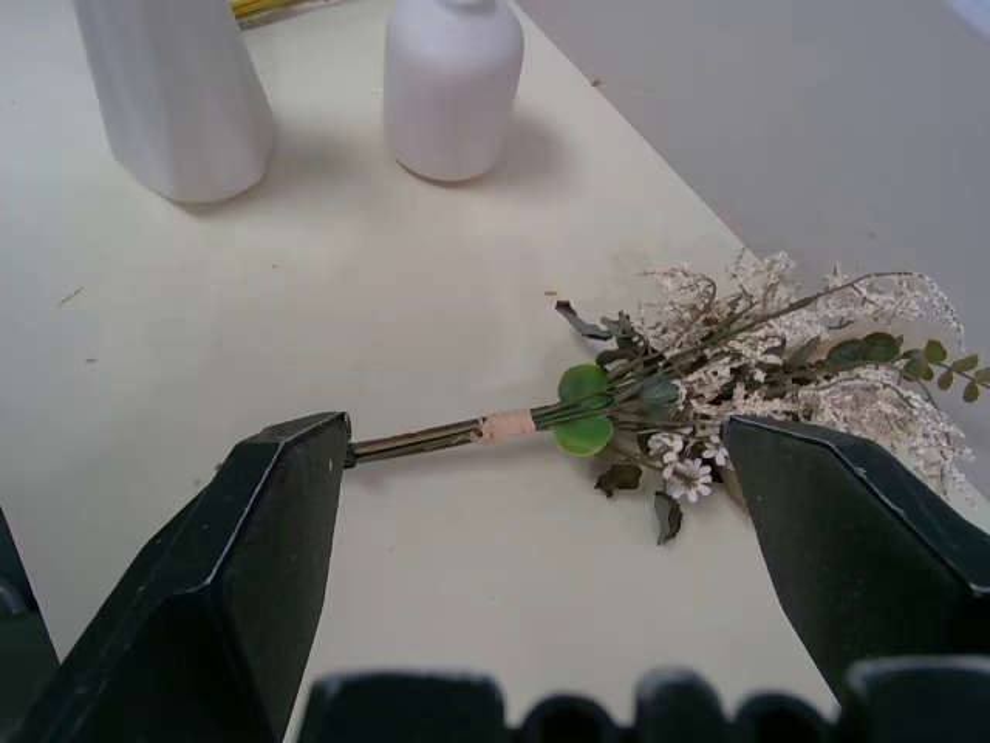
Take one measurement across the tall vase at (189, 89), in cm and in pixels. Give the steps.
Actual size ≈ 7.9 cm
Opposite edges: (101, 112), (255, 73)
Size in the image = √((255 - 101)² + (112 - 73)²) = 159 px
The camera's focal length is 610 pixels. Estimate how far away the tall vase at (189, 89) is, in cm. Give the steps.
Depth = focal length × actual size / size in the image = 610 × 7.9 / 159 = 30.3 cm
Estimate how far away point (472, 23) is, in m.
0.290
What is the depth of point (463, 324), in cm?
29.7
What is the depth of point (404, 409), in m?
0.270
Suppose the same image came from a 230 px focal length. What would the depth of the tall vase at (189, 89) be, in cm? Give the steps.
Depth = focal length × actual size / size in the image = 230 × 7.9 / 159 = 11.4 cm
